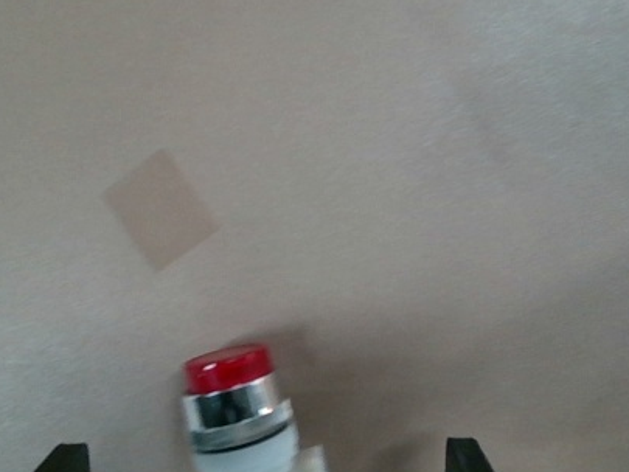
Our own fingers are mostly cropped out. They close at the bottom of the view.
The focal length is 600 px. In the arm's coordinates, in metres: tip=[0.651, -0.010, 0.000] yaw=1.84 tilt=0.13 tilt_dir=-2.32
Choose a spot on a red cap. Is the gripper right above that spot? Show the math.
Red cap: at (227, 368)
Spot straight below the gripper: (271, 454)
Error right in the image: about -0.010 m
Error up in the image: about 0.025 m
Image right, in the arm's axes = (cos(yaw), sin(yaw)) = (cos(1.84), sin(1.84)) = (-0.266, 0.964)
Image up, in the arm's axes = (-sin(yaw), cos(yaw)) = (-0.964, -0.266)
Move = error right * image right + error up * image up = -0.010 * (-0.266, 0.964) + 0.025 * (-0.964, -0.266) = (-0.021, -0.016) m
Target = tip + move = (0.651, -0.010) + (-0.021, -0.016) = (0.630, -0.026) m
Length of the move = sqrt((-0.021)^2 + (-0.016)^2) = 0.026 m
Lined up (within 0.02 m)? 0.026 >= 0.02, so no
